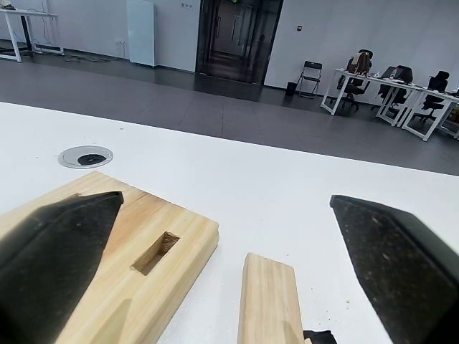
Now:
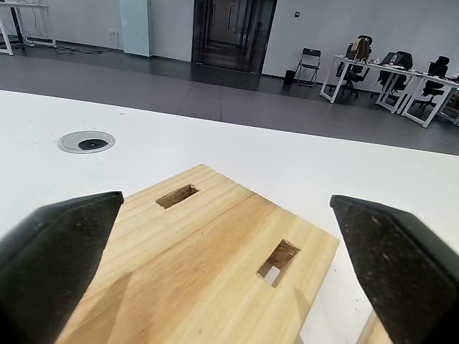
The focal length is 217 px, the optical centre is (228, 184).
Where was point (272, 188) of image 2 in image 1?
[261, 206]
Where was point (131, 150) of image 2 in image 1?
[128, 166]
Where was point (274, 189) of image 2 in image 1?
[262, 207]
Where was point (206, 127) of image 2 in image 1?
[202, 142]
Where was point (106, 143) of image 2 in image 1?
[104, 158]
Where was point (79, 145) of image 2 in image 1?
[79, 160]
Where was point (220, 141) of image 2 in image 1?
[214, 157]
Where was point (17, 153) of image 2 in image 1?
[19, 168]
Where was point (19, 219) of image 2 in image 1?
hidden
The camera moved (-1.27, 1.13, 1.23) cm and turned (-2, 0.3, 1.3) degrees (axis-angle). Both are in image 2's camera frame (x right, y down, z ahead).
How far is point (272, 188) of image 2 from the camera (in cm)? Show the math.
In image 1: (261, 206)
Lens distortion: small
With the camera's turn undone = (261, 206) rotated by (2, -0.3, -1.3) degrees = (260, 198)
Parallax in x = 260 - 272 = -12 px
Pixels from centre = 260 - 228 = 32 px
Depth = (focal length * move right - pixels from centre * move ahead) / parallax = (217 * (-1.27) - 32 * 1.23) / (-12) = (-275.59 - 39.36) / (-12) = -314.95 / (-12) = 26.2 cm
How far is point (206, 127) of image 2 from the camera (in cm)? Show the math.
In image 1: (202, 142)
Lens distortion: small
With the camera's turn undone = (202, 142) rotated by (2, -0.3, -1.3) degrees = (200, 135)
Parallax in y = 135 - 127 = 8 px, too small to triangulate
Estimated depth ≈ 37.3 cm
